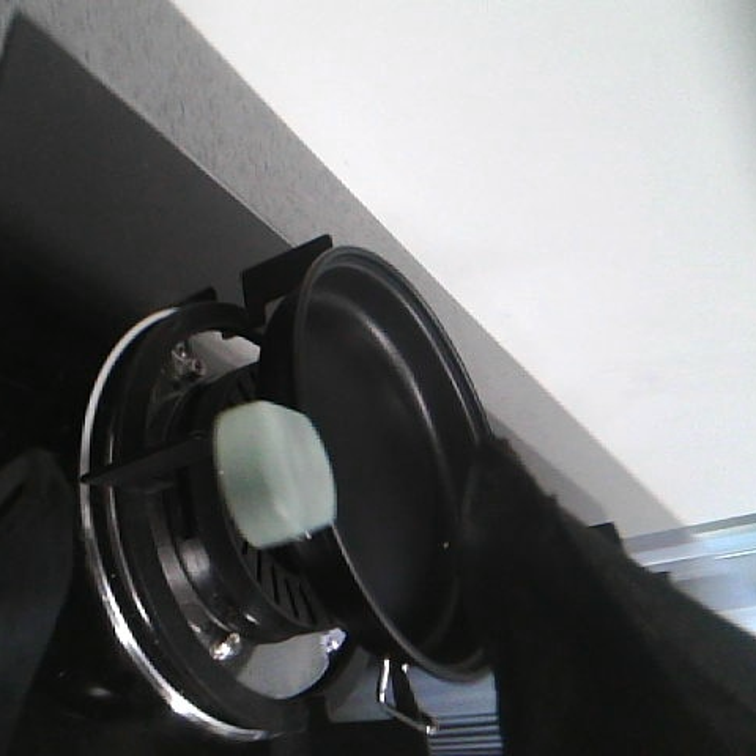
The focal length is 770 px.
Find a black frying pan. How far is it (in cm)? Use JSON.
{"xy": [358, 355], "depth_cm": 34.1}
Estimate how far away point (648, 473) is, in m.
1.020
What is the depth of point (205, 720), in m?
0.272
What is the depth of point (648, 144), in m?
0.513
